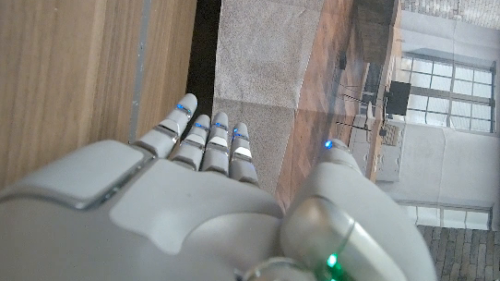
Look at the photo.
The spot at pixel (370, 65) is 43.6 centimetres above the table.
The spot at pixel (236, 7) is 9.6 centimetres above the table.
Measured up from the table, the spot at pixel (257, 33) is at 15.0 centimetres.
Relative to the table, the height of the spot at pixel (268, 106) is 19.6 centimetres.
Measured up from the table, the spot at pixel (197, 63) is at 1.8 centimetres.
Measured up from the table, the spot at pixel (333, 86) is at 34.7 centimetres.
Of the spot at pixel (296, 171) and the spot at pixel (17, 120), the spot at pixel (17, 120) is lower.
